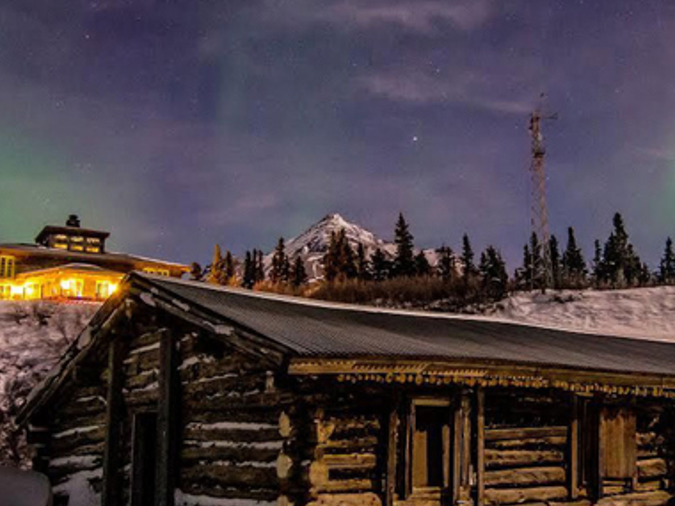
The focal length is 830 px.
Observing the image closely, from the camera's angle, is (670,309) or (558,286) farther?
(558,286)

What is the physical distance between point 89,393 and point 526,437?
27.4 ft

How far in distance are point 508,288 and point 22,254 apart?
129 feet

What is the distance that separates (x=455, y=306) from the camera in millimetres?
65314

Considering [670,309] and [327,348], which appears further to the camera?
[670,309]

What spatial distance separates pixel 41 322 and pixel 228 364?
34.6 metres

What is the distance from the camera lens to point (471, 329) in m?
16.4

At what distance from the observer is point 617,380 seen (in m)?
12.9

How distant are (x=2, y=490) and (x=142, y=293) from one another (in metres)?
4.53

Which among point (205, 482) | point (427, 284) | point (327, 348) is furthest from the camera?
point (427, 284)

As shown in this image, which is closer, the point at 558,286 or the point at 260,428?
the point at 260,428

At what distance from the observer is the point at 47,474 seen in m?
17.1

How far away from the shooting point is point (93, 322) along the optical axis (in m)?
15.0

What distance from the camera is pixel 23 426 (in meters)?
17.8

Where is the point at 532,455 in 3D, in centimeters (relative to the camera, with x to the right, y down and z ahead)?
(287, 295, 1226)

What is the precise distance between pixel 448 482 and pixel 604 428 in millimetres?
3512

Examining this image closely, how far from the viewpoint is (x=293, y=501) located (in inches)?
397

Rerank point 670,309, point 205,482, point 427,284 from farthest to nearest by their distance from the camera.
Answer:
point 427,284, point 670,309, point 205,482

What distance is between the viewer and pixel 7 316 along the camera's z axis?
43924 mm

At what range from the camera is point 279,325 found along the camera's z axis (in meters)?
11.3

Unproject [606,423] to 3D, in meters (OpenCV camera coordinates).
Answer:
(4.32, 2.71, 13.27)

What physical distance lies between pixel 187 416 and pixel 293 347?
3767 millimetres

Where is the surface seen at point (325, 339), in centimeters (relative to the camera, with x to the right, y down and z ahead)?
(-14, 112, 1092)
